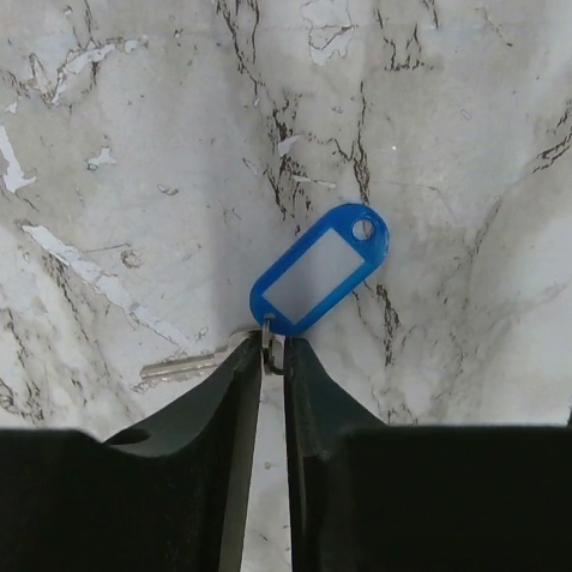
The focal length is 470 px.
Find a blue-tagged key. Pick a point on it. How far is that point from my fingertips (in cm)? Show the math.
Where the fingertips would meet: at (273, 349), depth ≈ 14.9 cm
Blue-tagged key: at (343, 247), depth ≈ 13.7 cm
Ahead = object depth - fingertip depth = 13.7 - 14.9 = -1.2 cm
Right of the fingertips ≈ 2.1 cm
Down from the fingertips ≈ -3.1 cm
Distance = √(ahead² + right² + down²) = √((-1.2)² + 2.1² + (-3.1)²) = 3.9 cm
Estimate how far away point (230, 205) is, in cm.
13.3
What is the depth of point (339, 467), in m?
0.035
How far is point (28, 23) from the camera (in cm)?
11.3
